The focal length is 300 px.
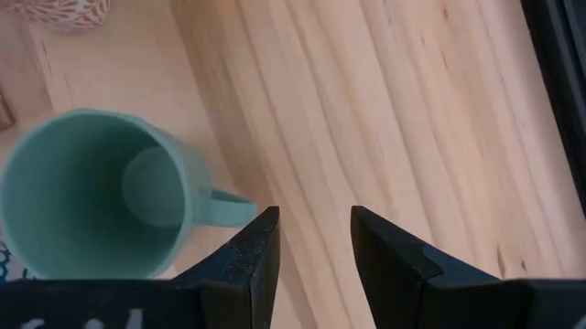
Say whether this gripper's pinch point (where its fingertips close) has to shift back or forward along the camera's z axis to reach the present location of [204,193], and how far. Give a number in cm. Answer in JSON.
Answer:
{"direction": "forward", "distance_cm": 5.9}

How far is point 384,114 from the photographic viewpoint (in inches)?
9.52

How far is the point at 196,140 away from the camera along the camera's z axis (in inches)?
9.22

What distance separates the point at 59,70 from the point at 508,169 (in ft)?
1.220

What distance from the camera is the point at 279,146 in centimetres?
23.8

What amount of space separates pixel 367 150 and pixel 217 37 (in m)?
0.150

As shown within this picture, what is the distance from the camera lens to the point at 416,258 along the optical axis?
2.62 inches

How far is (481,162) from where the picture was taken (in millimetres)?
247

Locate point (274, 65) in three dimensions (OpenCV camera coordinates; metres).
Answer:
(-0.013, -0.081, 0.236)

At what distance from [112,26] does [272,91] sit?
0.134m

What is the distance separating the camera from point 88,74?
0.750 feet

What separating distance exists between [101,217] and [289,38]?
0.188 m

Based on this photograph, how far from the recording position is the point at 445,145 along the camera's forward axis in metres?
0.245

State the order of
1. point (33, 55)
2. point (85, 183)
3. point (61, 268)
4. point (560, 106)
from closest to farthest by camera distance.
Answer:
point (61, 268), point (85, 183), point (33, 55), point (560, 106)

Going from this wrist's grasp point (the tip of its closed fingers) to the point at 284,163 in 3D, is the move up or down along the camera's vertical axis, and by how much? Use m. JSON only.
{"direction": "up", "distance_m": 0.021}

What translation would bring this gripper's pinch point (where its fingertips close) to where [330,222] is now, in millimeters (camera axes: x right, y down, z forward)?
(22, 27, 132)

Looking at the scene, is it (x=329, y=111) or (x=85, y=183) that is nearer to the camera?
(x=85, y=183)

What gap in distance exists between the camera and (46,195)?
152 millimetres

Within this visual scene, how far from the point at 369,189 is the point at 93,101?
22.9 cm

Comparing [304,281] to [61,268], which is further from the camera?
[304,281]

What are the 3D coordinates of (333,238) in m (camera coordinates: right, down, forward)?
(0.035, 0.059, 0.242)

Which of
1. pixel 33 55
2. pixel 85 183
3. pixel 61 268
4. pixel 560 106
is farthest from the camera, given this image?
pixel 560 106

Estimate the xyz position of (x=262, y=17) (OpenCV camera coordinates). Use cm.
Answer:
(-2.2, -11.9, 23.5)

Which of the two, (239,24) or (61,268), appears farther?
(239,24)

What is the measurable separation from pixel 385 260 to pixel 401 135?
7.33 inches

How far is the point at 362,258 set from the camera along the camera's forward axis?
0.093 meters

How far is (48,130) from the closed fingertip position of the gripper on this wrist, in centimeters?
13.2
